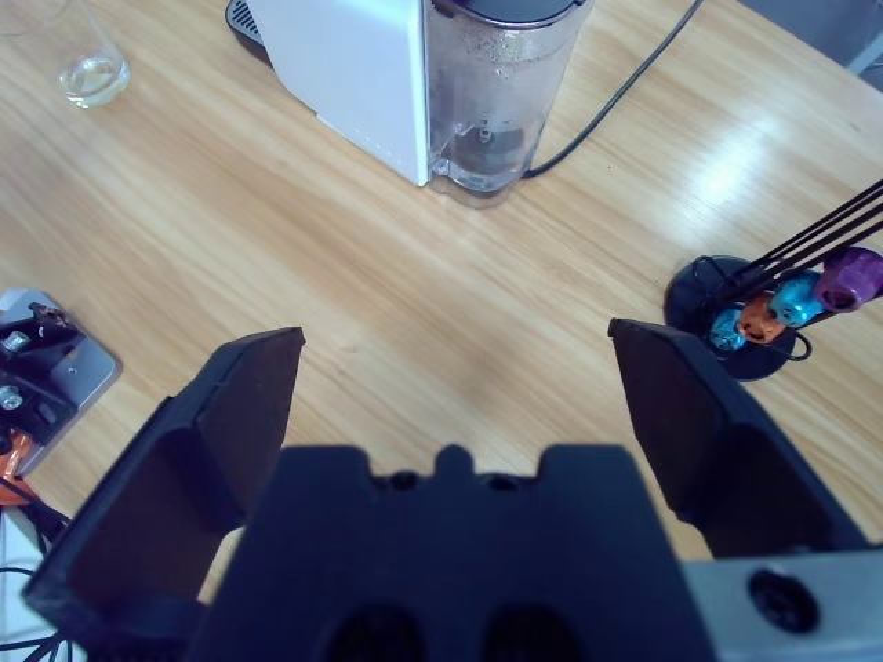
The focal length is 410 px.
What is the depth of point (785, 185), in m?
0.388
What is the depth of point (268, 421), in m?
0.100
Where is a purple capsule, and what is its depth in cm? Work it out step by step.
Location: (850, 282)
Endpoints: (849, 247), (849, 311)
Size in pixels = 311 - 247 = 64 px
Actual size: about 3.5 cm
Distance = focal length * actual size / size in pixels = 410 * 3.5 / 64 = 22.4 cm
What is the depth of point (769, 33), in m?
0.438
